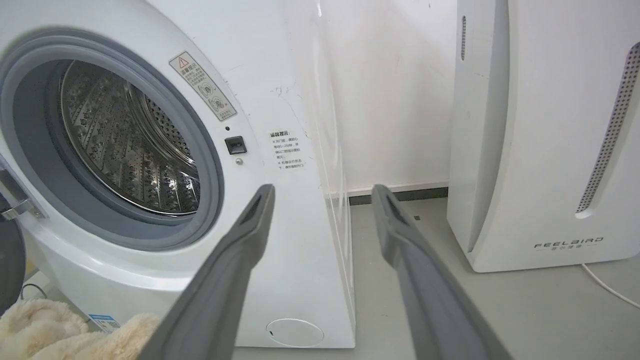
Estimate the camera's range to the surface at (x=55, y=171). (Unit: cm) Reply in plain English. The depth of the surface at (x=55, y=171) is 39.9 cm.
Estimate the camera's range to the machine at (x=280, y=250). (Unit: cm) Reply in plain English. The depth of the machine at (x=280, y=250) is 36.4 cm.
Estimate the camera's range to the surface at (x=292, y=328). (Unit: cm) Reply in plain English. The depth of the surface at (x=292, y=328) is 47.6 cm.
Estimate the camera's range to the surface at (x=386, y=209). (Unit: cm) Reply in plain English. The depth of the surface at (x=386, y=209) is 9.6 cm.
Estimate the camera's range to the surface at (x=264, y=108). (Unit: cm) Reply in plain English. The depth of the surface at (x=264, y=108) is 26.0 cm.
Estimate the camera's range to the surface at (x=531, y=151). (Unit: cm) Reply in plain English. The depth of the surface at (x=531, y=151) is 41.5 cm.
